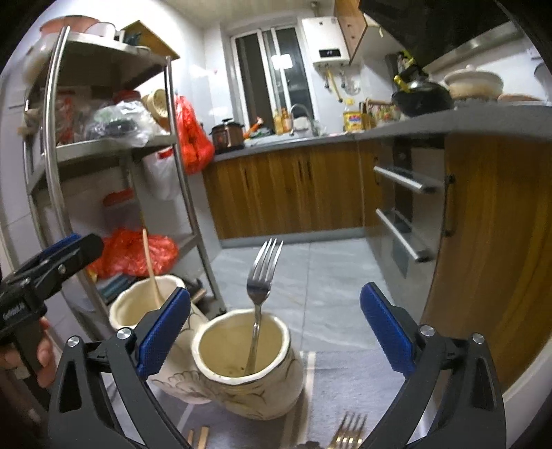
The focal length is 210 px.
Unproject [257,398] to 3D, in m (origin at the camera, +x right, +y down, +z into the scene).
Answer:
(-0.014, 0.124, 0.119)

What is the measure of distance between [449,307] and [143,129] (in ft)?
3.322

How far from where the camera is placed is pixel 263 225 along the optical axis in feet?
5.569

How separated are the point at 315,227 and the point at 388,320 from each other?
61.95 inches

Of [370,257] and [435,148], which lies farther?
[370,257]

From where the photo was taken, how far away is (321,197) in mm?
1536

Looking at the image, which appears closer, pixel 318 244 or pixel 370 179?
pixel 370 179

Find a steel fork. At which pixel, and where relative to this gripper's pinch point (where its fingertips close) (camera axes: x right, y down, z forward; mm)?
(264,273), offset (-11, 2, 53)

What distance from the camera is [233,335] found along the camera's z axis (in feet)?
0.578

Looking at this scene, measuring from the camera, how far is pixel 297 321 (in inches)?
36.72

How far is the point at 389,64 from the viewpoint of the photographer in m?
1.219

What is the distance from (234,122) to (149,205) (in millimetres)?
1012

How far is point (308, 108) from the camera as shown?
1918 mm

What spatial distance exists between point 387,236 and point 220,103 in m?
1.874

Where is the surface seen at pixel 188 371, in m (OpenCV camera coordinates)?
(-0.072, 0.117, 0.135)

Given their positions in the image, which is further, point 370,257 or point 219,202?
point 219,202

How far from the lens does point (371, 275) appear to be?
1.142 m

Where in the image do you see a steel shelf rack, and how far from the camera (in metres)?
(187, 197), 0.825 metres

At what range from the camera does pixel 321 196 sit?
1.533m
